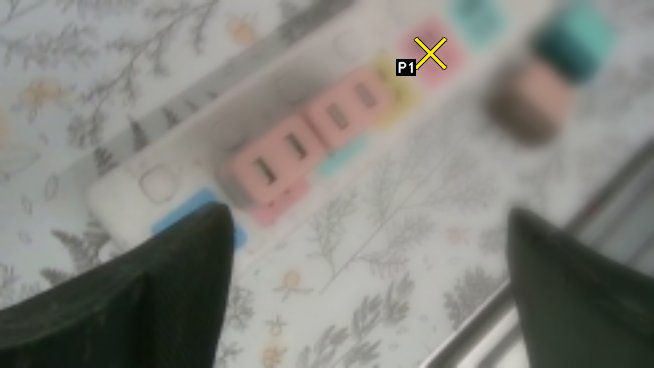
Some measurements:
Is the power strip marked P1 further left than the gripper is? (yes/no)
No.
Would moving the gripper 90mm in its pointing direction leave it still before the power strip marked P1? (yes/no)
Yes.
